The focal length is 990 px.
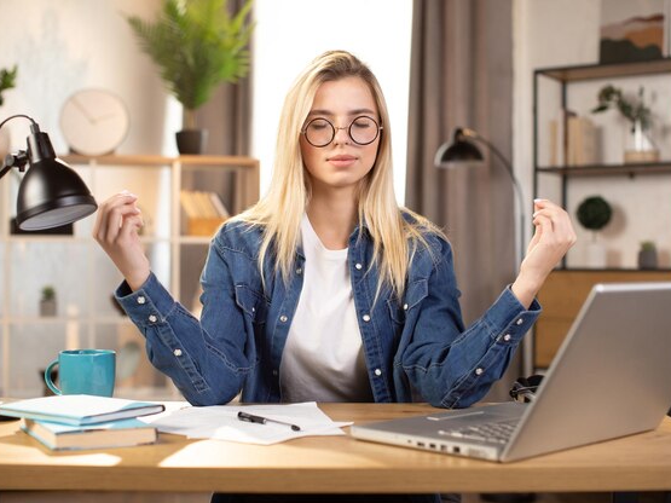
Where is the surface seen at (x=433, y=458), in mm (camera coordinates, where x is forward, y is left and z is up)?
(1195, -119, -251)

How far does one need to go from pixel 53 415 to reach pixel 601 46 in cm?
394

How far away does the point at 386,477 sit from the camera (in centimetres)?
114

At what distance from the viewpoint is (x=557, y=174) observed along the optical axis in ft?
15.8

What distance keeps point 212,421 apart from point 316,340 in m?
0.52

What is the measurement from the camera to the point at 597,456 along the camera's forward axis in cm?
123

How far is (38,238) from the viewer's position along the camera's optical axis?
4267 mm

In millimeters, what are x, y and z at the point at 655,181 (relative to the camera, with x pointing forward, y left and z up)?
(4579, -1489, 323)

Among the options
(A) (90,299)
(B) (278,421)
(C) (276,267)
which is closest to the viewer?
(B) (278,421)

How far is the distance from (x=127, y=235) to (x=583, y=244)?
3678 mm

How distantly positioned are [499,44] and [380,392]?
330 centimetres

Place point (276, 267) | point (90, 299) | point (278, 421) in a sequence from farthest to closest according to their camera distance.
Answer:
point (90, 299)
point (276, 267)
point (278, 421)

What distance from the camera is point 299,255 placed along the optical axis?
76.2 inches

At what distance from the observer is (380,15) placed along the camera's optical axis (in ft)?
15.9

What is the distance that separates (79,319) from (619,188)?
8.37 feet

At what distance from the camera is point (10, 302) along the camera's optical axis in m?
4.64

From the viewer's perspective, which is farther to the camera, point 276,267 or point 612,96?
point 612,96

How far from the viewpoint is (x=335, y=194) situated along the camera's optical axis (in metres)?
2.02

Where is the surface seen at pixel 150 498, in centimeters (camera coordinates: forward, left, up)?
(392, 73, -98)

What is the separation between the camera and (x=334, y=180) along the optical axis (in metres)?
1.94

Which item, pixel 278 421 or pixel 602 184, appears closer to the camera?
pixel 278 421

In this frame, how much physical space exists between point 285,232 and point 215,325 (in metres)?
0.25

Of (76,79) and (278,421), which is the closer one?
(278,421)
